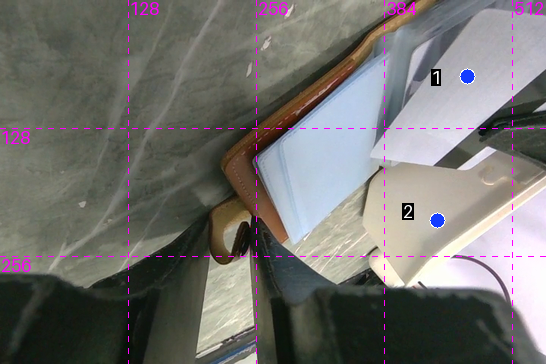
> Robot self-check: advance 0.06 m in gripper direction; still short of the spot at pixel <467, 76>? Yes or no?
no
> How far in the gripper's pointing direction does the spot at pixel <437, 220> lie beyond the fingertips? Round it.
0.03 m
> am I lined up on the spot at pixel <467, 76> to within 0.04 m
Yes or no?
no
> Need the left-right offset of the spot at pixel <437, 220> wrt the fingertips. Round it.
right 0.12 m
